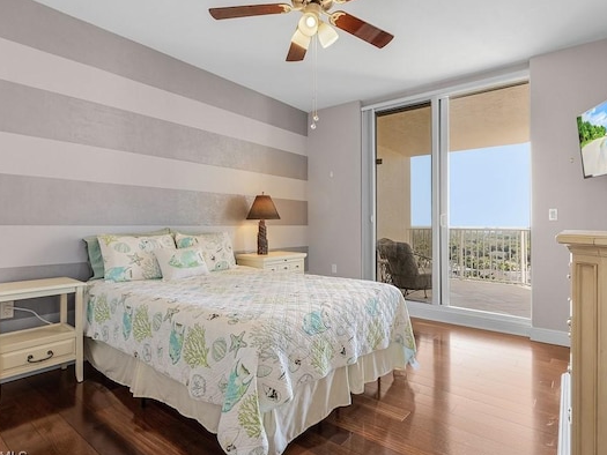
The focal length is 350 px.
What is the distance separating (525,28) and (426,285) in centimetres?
272

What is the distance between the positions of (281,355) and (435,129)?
3.41 m

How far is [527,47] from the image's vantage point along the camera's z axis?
309cm

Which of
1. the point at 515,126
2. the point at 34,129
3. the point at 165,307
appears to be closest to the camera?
the point at 165,307

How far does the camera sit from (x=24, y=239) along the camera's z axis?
2.56m

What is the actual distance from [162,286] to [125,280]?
42cm

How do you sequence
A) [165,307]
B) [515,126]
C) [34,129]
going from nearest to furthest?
[165,307], [34,129], [515,126]

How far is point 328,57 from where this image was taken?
11.0ft

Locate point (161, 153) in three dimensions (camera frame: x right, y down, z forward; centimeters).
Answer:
(-133, -70, 335)

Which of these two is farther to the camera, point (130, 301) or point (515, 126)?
point (515, 126)

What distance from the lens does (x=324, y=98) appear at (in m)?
4.52

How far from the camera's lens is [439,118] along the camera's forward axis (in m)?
4.01

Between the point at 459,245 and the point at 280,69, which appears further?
the point at 459,245

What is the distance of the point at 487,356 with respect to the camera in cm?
289

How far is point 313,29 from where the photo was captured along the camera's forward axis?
2.20 meters

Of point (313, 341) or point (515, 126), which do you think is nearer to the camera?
point (313, 341)

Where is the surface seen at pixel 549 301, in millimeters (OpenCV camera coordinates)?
(2310, 698, 3198)

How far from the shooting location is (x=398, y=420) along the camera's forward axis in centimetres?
195

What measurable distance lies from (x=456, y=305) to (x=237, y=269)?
105 inches

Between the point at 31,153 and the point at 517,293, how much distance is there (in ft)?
18.3

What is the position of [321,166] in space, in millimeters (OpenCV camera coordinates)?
(267, -851, 4901)

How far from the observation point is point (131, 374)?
2.29 metres

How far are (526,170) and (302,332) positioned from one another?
3.39 m
